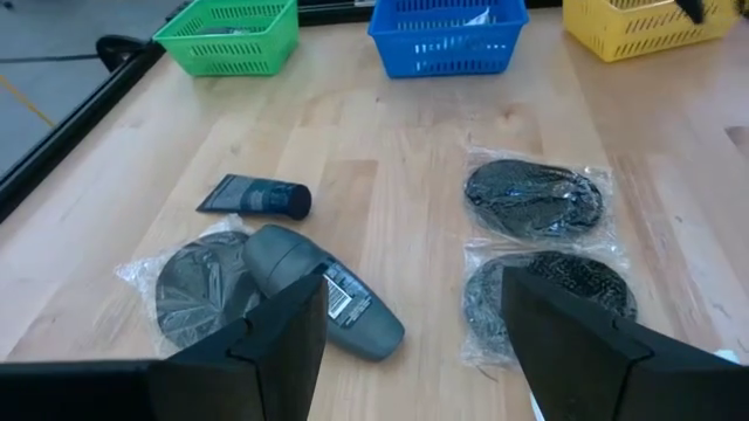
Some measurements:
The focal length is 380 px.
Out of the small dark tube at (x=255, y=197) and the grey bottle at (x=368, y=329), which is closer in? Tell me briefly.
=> That's the grey bottle.
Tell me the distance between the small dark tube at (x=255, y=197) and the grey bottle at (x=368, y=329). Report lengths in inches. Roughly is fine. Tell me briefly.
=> ~6 in
